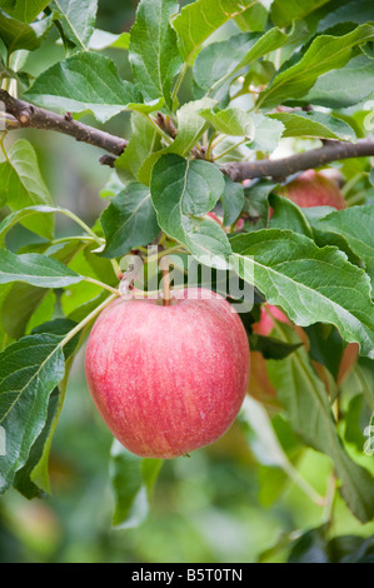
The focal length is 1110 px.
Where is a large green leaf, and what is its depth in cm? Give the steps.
Location: (88, 88)
Edge pixels: (35, 81), (160, 103)
Span in the image = √((160 - 35)² + (103 - 81)²) = 127 px
Actual span ≈ 5.8 cm
Distance = focal length · actual span / span in the image = 1110 · 5.8 / 127 = 50.7 cm
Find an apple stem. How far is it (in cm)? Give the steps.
Location: (165, 282)
Edge pixels: (165, 257), (166, 305)
Span in the image = √((166 - 165)² + (305 - 257)²) = 48 px
Actual span ≈ 2.4 cm
Distance = focal length · actual span / span in the image = 1110 · 2.4 / 48 = 55.5 cm
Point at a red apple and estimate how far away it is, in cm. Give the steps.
Location: (168, 372)
Edge pixels: (119, 441), (222, 297)
Span in the image = √((222 - 119)² + (441 - 297)²) = 177 px
Actual span ≈ 8.2 cm
Distance = focal length · actual span / span in the image = 1110 · 8.2 / 177 = 51.4 cm
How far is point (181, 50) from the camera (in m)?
0.521
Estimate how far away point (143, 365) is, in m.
0.505
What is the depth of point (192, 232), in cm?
48.8
